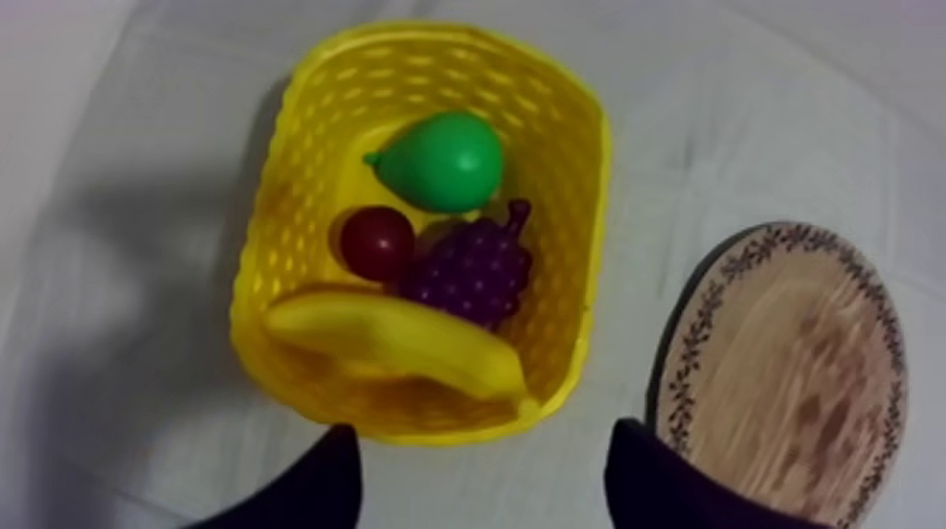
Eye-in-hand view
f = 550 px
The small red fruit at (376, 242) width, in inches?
1.9 in.
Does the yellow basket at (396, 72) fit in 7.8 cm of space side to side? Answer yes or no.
No.
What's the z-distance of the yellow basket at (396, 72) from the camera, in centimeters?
31.3 cm.
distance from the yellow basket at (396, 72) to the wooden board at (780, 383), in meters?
0.394 m.
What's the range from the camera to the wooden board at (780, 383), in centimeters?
41.1 cm.
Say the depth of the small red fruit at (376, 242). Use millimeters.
331 mm.
